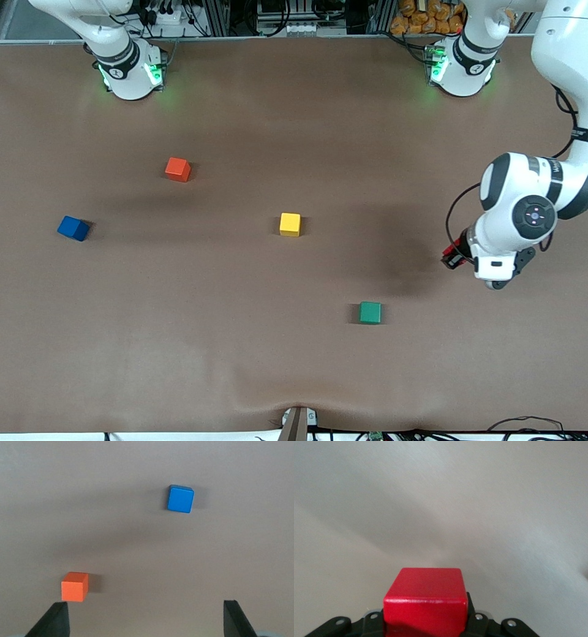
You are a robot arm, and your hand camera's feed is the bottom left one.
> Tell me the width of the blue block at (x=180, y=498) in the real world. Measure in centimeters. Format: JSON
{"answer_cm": 5.2}
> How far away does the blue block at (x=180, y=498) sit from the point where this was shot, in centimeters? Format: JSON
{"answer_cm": 56.1}
